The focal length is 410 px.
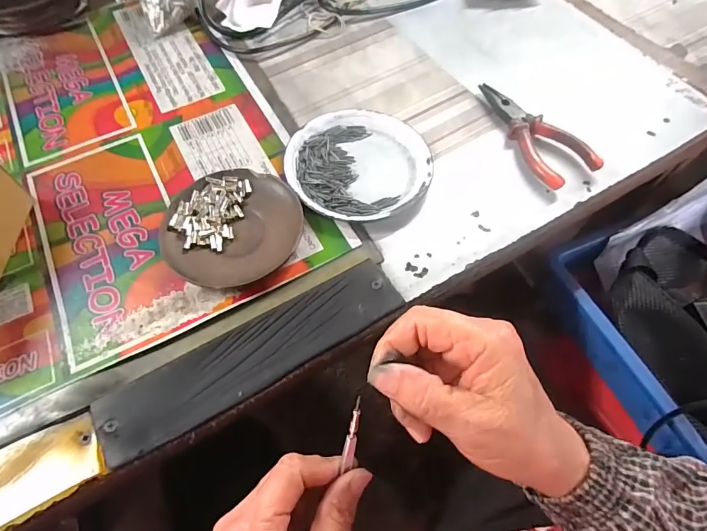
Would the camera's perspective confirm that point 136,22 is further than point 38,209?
Yes

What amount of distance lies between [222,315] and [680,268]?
544 millimetres

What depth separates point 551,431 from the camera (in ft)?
0.658

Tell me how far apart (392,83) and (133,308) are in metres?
0.346

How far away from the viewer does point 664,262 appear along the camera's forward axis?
0.519 m

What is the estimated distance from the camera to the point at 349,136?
16.27 inches

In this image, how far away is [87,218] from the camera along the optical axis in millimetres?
368

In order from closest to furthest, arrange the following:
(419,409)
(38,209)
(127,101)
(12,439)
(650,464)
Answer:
1. (419,409)
2. (650,464)
3. (12,439)
4. (38,209)
5. (127,101)

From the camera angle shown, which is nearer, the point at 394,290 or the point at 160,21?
the point at 394,290

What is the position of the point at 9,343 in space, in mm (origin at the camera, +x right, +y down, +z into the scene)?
(-258, 58, 310)

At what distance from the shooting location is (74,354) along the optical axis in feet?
0.994

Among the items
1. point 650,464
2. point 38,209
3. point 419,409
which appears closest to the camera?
point 419,409

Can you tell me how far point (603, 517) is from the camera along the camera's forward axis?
0.216 metres

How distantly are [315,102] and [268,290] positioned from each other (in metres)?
0.226

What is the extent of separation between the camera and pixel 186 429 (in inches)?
10.89

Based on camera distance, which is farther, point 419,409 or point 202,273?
point 202,273

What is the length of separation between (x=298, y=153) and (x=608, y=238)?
0.352 m

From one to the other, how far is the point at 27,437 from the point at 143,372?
7.9cm

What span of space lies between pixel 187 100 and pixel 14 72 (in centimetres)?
20.1

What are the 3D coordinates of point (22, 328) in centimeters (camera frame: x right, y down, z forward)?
(-25.3, 4.8, 31.7)

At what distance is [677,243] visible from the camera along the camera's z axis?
1.695 feet

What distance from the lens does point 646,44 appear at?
20.00 inches

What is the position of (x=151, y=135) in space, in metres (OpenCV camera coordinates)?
(-0.201, -0.130, 0.414)
